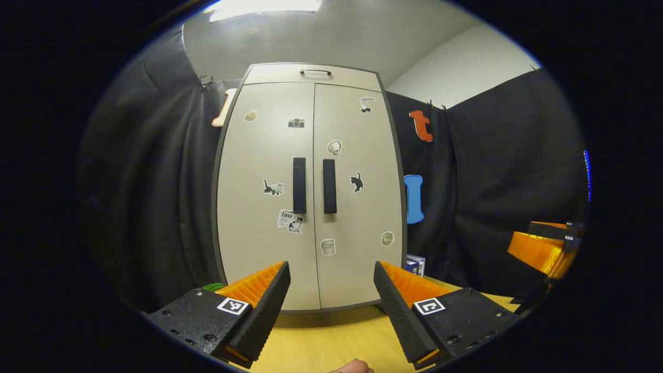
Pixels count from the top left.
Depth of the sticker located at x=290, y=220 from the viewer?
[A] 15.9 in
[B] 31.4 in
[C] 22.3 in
[A]
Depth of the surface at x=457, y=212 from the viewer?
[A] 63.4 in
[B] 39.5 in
[B]
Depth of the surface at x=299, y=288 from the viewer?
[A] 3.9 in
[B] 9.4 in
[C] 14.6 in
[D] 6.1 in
[C]
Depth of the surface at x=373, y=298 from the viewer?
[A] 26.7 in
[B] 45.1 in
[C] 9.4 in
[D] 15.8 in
[D]
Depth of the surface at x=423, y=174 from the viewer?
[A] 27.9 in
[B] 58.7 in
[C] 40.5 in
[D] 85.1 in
[C]
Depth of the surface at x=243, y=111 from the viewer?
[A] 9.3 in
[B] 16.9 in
[B]
